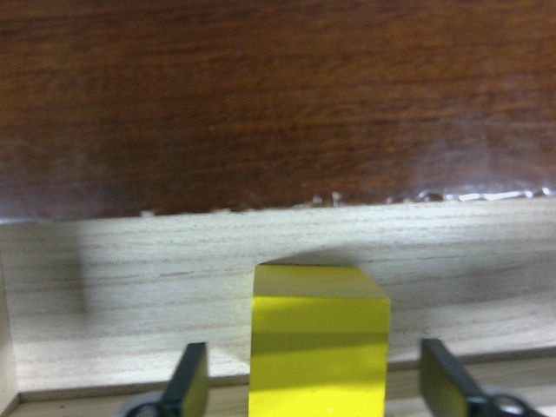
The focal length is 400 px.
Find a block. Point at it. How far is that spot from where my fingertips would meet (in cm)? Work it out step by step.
Where the fingertips would meet: at (311, 354), depth ≈ 16.0 cm
Block: at (321, 317), depth ≈ 14.4 cm
Ahead = object depth - fingertip depth = 14.4 - 16.0 = -1.6 cm
Right of the fingertips ≈ 0.3 cm
Down from the fingertips ≈ -1.9 cm
Straight-line distance = sqrt(ahead^2 + right^2 + down^2) = sqrt((-1.6)^2 + 0.3^2 + (-1.9)^2) = 2.5 cm
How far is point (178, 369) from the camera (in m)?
0.128
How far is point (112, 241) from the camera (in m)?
0.181
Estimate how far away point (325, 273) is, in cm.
17.6
